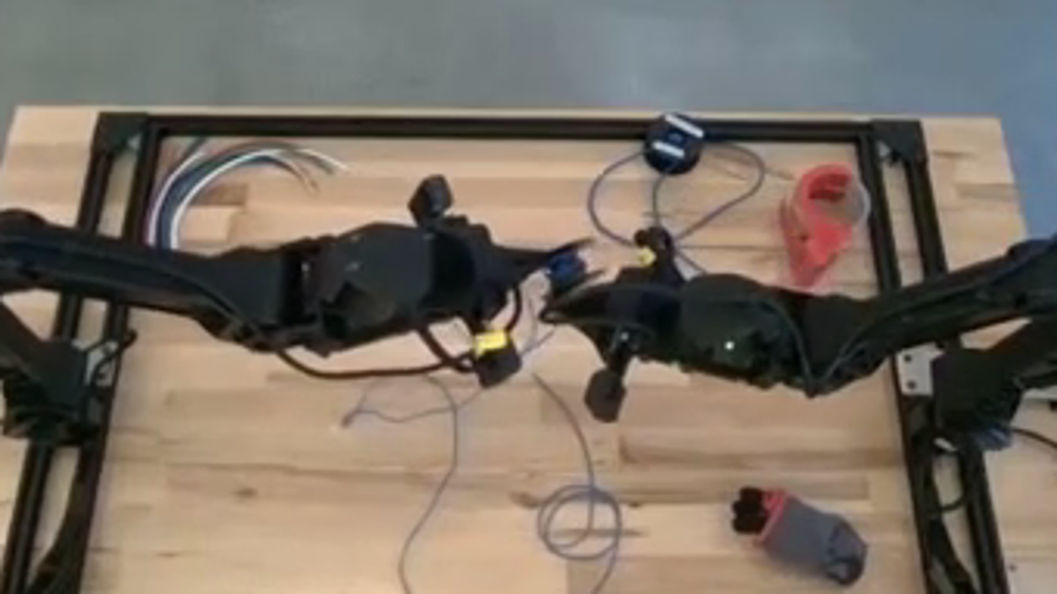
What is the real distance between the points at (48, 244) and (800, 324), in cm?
59.2
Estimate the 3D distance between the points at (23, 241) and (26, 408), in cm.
28.8
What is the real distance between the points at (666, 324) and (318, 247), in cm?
30.6
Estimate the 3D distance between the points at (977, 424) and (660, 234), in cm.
34.5
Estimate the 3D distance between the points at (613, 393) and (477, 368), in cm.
12.7
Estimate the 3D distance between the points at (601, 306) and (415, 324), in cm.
20.4
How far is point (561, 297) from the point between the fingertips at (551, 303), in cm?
1.4
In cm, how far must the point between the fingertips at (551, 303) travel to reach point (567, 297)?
2.0
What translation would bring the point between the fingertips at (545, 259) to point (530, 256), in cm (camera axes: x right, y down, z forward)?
-1.4, -0.2, -1.5
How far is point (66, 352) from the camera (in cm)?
92.0
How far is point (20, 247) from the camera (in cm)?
67.6
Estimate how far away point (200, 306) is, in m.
0.739
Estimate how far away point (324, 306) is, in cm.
74.8
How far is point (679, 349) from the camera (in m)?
0.862
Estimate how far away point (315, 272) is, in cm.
76.2
